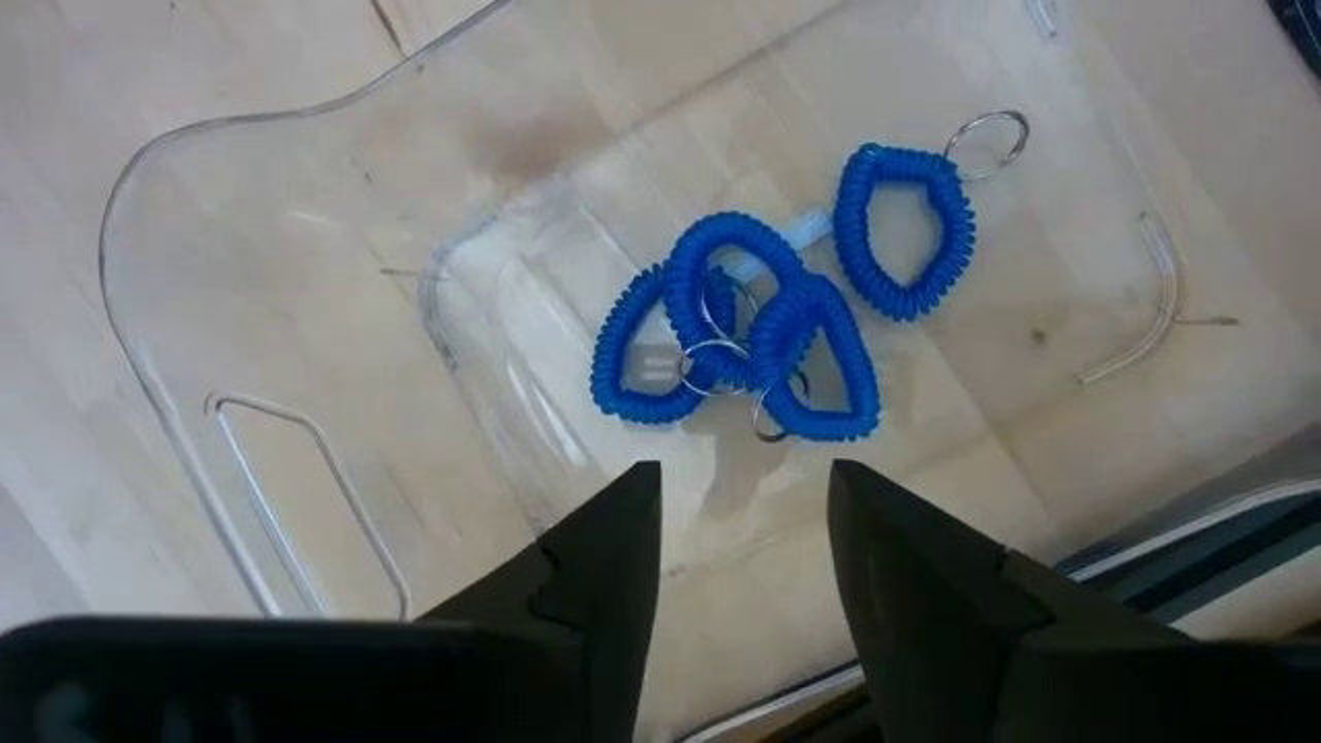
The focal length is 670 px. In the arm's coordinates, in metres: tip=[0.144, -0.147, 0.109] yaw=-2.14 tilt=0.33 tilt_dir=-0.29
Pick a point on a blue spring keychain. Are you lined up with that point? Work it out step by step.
Blue spring keychain: at (746, 368)
Where the gripper would land: (732, 424)
Gap right in the picture ≈ 0.005 m
Gap up in the picture ≈ 0.020 m
Picture right, in the arm's axes = (cos(yaw), sin(yaw)) = (cos(-2.14), sin(-2.14)) = (-0.539, -0.842)
Picture up, in the arm's axes = (-sin(yaw), cos(yaw)) = (0.842, -0.539)
Move = gap right × picture right + gap up × picture up = 0.005 × (-0.539, -0.842) + 0.020 × (0.842, -0.539) = (0.014, -0.015) m
Goal = tip + move = (0.144, -0.147) + (0.014, -0.015) = (0.158, -0.162) m
Distance to move = √(0.014² + (-0.015)²) = 0.021 m
Lined up (within 0.02 m)? 0.021 ≥ 0.02, so no
